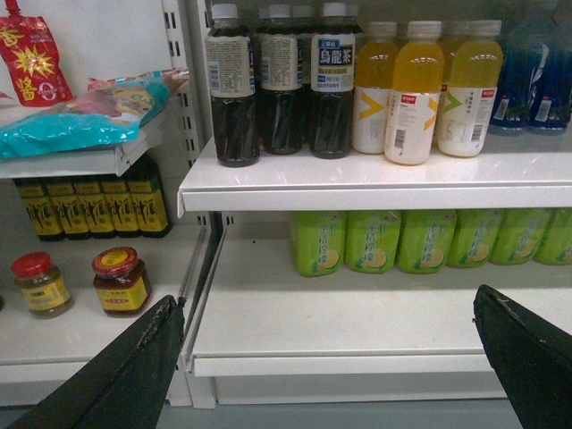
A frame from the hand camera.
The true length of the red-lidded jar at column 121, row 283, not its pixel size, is 12 cm.
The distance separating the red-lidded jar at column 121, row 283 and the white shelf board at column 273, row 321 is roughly 26 cm.
